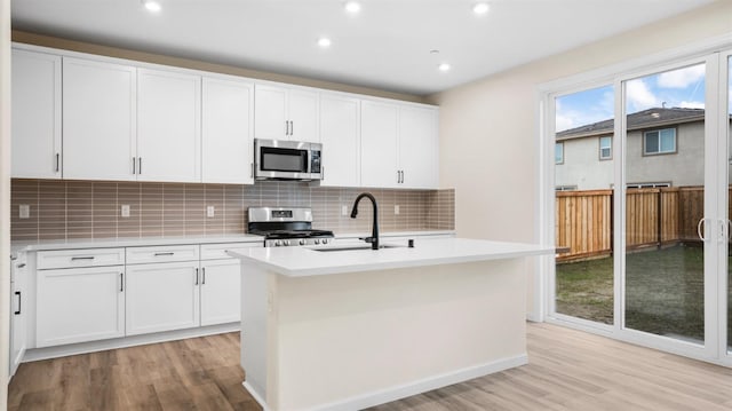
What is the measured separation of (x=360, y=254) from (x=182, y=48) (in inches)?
111

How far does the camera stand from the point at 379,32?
385 centimetres

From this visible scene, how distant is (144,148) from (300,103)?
1.57m

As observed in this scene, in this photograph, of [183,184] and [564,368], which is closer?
[564,368]

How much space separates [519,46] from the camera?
164 inches

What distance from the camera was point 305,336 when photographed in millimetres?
2488

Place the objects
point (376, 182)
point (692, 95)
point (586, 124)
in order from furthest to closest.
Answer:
point (376, 182) → point (586, 124) → point (692, 95)

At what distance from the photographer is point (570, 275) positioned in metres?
4.58

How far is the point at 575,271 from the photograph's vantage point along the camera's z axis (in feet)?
14.9

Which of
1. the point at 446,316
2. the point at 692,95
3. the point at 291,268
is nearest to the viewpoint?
the point at 291,268

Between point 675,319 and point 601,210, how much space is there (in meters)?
1.07

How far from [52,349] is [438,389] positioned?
2.95m

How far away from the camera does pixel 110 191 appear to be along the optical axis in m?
4.23

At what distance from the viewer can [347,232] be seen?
17.9ft

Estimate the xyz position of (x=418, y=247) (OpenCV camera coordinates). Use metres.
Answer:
(0.35, 0.28, 3.09)

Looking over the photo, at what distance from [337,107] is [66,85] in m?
2.50

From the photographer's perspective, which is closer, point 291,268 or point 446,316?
point 291,268

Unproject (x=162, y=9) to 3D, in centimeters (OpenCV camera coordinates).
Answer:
(-149, -143, 340)

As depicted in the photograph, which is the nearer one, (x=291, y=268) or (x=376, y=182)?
(x=291, y=268)

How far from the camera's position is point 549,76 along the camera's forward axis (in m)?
4.51

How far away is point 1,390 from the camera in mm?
1626

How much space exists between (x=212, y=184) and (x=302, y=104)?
4.05 ft

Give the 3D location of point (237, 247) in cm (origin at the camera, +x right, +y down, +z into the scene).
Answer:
(-118, 39, 427)
